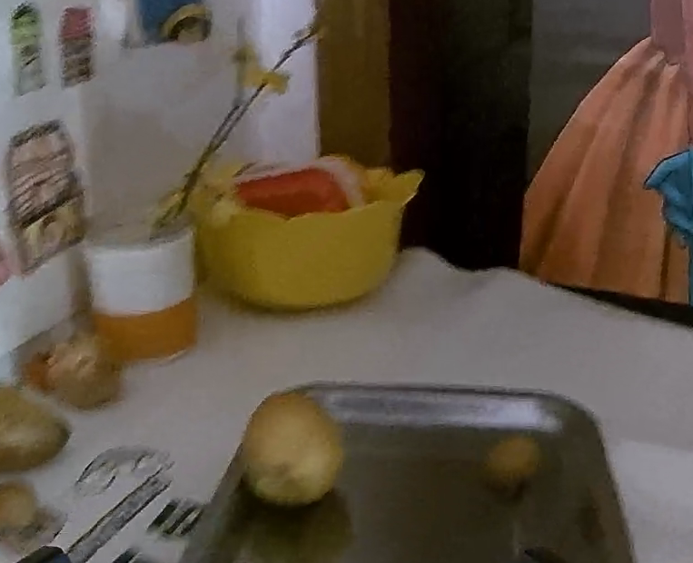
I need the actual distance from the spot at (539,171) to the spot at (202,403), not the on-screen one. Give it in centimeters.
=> 58.7 cm
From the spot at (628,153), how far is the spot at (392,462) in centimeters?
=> 61.5 cm
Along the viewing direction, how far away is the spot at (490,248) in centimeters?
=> 90.9 cm
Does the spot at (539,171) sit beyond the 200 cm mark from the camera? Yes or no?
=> No
